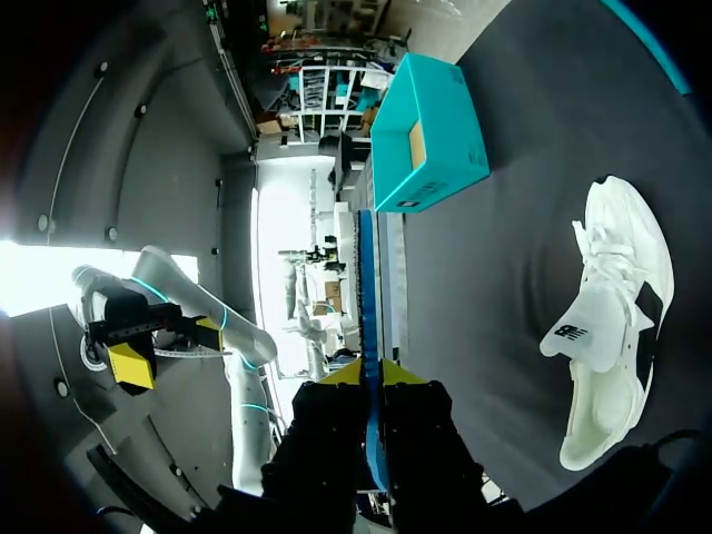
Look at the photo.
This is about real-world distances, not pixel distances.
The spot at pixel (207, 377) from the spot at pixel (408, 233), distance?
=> 426 cm
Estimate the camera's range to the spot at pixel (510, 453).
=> 30 cm
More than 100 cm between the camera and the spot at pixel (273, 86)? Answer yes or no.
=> yes
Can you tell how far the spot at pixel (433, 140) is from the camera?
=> 34 cm
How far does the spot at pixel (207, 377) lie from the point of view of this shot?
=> 305 cm
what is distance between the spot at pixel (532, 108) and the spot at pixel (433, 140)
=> 19 cm
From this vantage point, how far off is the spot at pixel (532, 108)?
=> 23 cm
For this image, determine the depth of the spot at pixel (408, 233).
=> 81 cm
